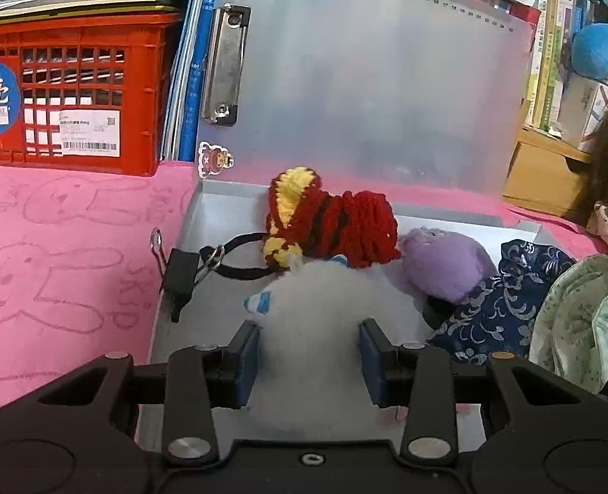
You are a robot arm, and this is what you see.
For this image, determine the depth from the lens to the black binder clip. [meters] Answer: 0.195 m
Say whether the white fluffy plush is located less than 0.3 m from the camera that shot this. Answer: yep
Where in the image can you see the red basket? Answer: (39, 87)
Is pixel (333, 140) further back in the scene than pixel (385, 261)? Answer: yep
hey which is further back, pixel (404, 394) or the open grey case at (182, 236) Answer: the open grey case at (182, 236)
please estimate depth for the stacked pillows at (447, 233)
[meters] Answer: not in view
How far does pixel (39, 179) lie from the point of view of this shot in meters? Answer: 0.304 m
